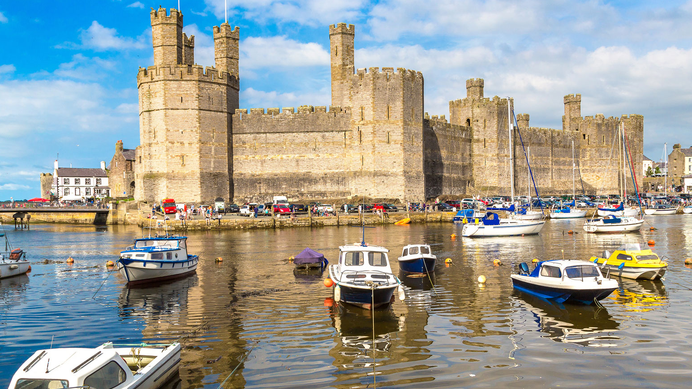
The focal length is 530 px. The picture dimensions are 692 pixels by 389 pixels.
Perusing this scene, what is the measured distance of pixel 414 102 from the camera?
2070 inches

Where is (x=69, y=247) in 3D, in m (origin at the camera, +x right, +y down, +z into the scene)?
(-17.03, 3.28, 33.35)

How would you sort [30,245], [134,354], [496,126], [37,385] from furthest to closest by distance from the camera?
1. [496,126]
2. [30,245]
3. [134,354]
4. [37,385]

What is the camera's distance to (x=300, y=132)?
53.4 m

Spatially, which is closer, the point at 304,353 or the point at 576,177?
the point at 304,353

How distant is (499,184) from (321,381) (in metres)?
57.1

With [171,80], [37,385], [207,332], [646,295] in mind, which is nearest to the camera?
[37,385]

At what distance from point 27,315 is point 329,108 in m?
41.3

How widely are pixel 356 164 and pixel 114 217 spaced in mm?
24196

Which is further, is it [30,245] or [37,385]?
[30,245]

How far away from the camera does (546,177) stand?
229 ft

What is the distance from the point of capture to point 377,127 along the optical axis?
51722 millimetres

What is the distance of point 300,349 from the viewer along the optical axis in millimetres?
10825

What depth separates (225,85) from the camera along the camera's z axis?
168ft

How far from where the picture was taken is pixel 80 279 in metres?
21.0

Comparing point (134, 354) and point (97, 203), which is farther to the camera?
point (97, 203)

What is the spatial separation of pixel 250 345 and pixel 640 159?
7816cm

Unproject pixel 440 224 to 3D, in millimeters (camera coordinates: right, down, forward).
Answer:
(8334, 2668, 46491)

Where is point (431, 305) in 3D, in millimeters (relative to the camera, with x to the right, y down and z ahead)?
(2410, 3132, 14875)

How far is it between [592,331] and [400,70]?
42.0m

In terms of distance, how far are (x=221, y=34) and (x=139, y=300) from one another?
1622 inches

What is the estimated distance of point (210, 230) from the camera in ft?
141

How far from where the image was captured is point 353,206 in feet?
163
